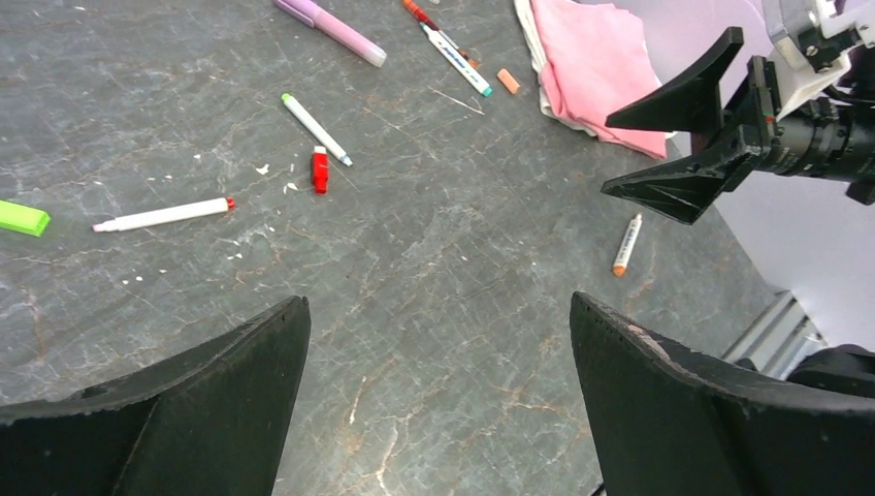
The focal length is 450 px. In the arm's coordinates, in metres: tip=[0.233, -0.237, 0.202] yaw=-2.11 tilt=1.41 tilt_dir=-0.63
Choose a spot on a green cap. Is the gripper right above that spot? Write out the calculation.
Green cap: at (23, 219)
Where the gripper would land: (313, 401)
Error right in the image ≈ -0.182 m
Error up in the image ≈ 0.086 m
Image right, in the arm's axes = (cos(yaw), sin(yaw)) = (cos(-2.11), sin(-2.11)) = (-0.513, -0.858)
Image up, in the arm's axes = (-sin(yaw), cos(yaw)) = (0.858, -0.513)
Move = error right × image right + error up × image up = -0.182 × (-0.513, -0.858) + 0.086 × (0.858, -0.513) = (0.167, 0.112) m
New position = tip + move = (0.233, -0.237) + (0.167, 0.112) = (0.400, -0.125) m
Distance to move = √(0.167² + 0.112²) = 0.201 m
Lined up (within 0.02 m)? 0.201 ≥ 0.02, so no
